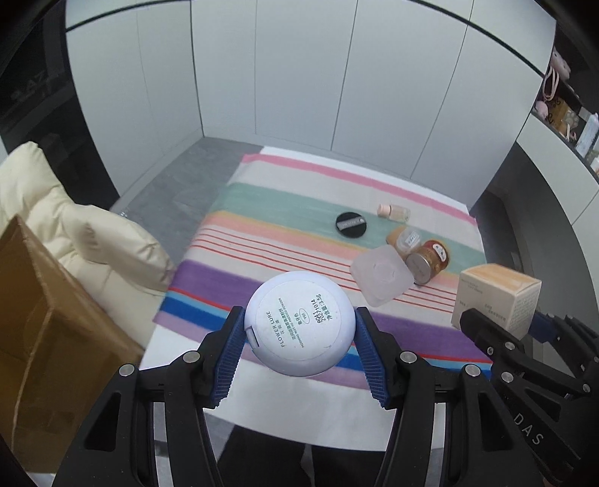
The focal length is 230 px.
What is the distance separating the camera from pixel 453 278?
35.3 centimetres

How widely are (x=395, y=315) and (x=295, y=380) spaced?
0.169 metres

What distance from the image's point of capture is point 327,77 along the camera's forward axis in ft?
2.922

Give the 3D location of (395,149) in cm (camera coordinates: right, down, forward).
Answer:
(49.8, -49.1, 105.9)

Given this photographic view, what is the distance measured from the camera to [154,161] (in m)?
1.080

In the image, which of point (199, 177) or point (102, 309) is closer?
point (102, 309)

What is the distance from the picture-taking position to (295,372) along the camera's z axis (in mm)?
98

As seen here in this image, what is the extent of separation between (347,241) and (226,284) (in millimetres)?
203

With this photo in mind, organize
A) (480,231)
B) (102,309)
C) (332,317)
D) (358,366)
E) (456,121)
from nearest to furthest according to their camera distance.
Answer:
(332,317)
(358,366)
(102,309)
(456,121)
(480,231)

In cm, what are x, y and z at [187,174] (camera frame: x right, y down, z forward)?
(-62.7, -39.4, 115.3)

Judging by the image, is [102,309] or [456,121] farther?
[456,121]

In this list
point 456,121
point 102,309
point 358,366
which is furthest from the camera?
point 456,121

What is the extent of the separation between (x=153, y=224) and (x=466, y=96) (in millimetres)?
1566

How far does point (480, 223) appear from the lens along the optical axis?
1.153 m

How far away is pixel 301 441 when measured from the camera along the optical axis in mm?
201

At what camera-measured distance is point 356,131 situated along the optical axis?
3.521 feet

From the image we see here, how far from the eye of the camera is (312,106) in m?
1.043

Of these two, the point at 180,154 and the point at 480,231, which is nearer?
the point at 480,231

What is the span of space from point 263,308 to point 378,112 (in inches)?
44.86

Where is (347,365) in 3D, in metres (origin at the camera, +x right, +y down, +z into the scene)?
(0.063, 0.155, 0.263)

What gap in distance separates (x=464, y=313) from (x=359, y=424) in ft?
0.673

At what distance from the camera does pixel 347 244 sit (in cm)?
37.6
